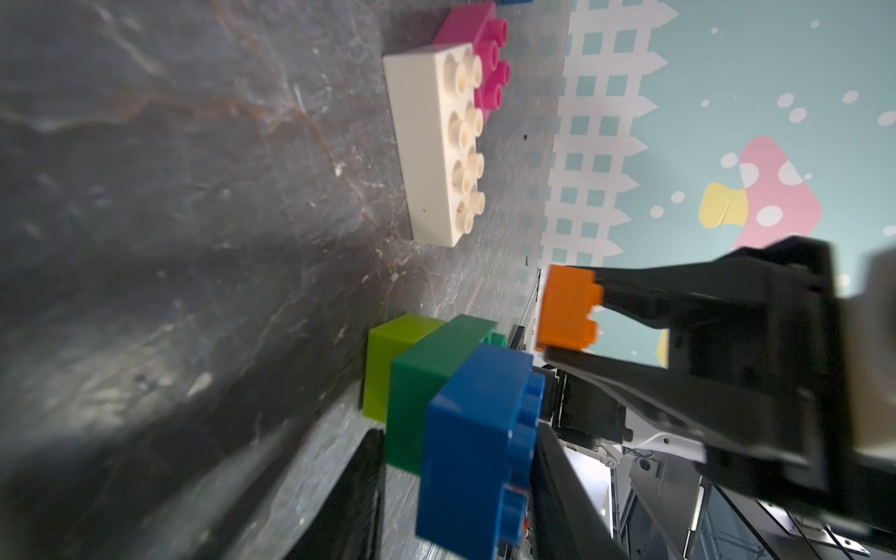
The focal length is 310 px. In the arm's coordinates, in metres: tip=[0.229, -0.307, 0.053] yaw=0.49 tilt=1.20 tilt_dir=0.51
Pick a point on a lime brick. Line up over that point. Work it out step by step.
Lime brick: at (393, 337)
Where the gripper would land: (418, 436)
Gap right in the picture ≈ 0.018 m, after correcting for the viewing angle (in raw pixels, the point is left of the landing spot)
Gap up in the picture ≈ 0.019 m
Picture right, in the arm's axes = (cos(yaw), sin(yaw)) = (cos(0.49), sin(0.49)) = (0.882, 0.471)
Picture up, in the arm's axes = (-sin(yaw), cos(yaw)) = (-0.471, 0.882)
Move = gap right × picture right + gap up × picture up = 0.018 × (0.882, 0.471) + 0.019 × (-0.471, 0.882) = (0.007, 0.025) m
Target = tip + move = (0.229, -0.307) + (0.007, 0.025) = (0.236, -0.282) m
Length of the move = √(0.007² + 0.025²) = 0.026 m
Lined up before the move (within 0.02 m)? 0.026 ≥ 0.02, so no
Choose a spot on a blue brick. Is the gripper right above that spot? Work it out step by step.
Blue brick: at (483, 411)
Where the gripper would land: (418, 436)
Gap right in the picture ≈ -0.001 m
Gap up in the picture ≈ 0.019 m
Picture right, in the arm's axes = (cos(yaw), sin(yaw)) = (cos(0.49), sin(0.49)) = (0.882, 0.471)
Picture up, in the arm's axes = (-sin(yaw), cos(yaw)) = (-0.471, 0.882)
Move = gap right × picture right + gap up × picture up = -0.001 × (0.882, 0.471) + 0.019 × (-0.471, 0.882) = (-0.010, 0.016) m
Target = tip + move = (0.229, -0.307) + (-0.010, 0.016) = (0.219, -0.291) m
Length of the move = √((-0.010)² + 0.016²) = 0.019 m
Lined up (within 0.02 m)? 0.019 < 0.02, so yes
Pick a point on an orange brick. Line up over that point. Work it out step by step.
Orange brick: at (574, 294)
Where the gripper would land: (418, 436)
Gap right in the picture ≈ 0.083 m
Gap up in the picture ≈ 0.013 m
Picture right, in the arm's axes = (cos(yaw), sin(yaw)) = (cos(0.49), sin(0.49)) = (0.882, 0.471)
Picture up, in the arm's axes = (-sin(yaw), cos(yaw)) = (-0.471, 0.882)
Move = gap right × picture right + gap up × picture up = 0.083 × (0.882, 0.471) + 0.013 × (-0.471, 0.882) = (0.067, 0.051) m
Target = tip + move = (0.229, -0.307) + (0.067, 0.051) = (0.296, -0.256) m
Length of the move = √(0.067² + 0.051²) = 0.084 m
Lined up before the move (within 0.02 m)? 0.084 ≥ 0.02, so no
